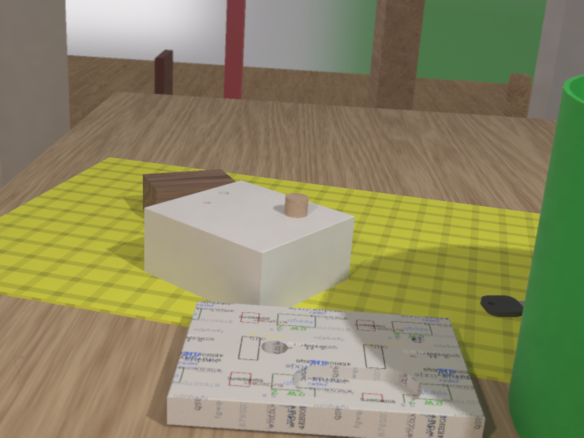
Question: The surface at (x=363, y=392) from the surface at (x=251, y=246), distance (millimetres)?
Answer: 97 mm

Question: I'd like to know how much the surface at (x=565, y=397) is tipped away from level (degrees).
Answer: 90°

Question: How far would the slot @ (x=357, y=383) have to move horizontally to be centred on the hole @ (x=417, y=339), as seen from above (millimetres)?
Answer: 51 mm

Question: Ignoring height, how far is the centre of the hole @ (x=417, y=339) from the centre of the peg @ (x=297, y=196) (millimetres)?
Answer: 107 mm

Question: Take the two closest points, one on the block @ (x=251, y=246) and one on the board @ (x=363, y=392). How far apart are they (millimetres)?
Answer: 6 mm

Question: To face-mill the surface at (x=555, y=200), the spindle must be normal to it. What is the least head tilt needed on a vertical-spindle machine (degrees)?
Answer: 90°

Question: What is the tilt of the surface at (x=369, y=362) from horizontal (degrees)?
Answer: 0°

